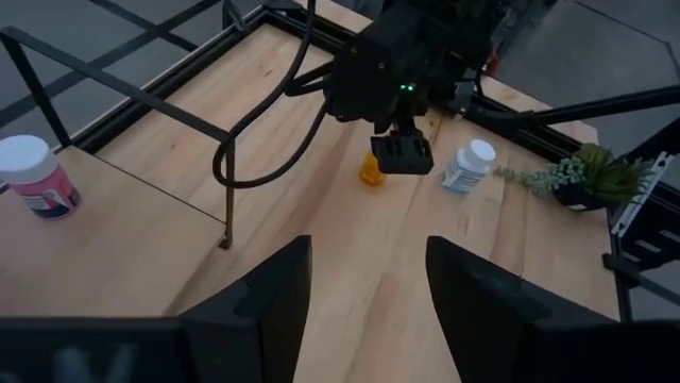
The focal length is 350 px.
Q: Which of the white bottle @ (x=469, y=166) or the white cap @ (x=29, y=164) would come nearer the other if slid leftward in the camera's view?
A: the white bottle
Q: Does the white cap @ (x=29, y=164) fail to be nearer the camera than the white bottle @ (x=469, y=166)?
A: no
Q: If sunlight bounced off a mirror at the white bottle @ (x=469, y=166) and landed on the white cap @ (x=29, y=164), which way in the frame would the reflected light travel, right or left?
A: left
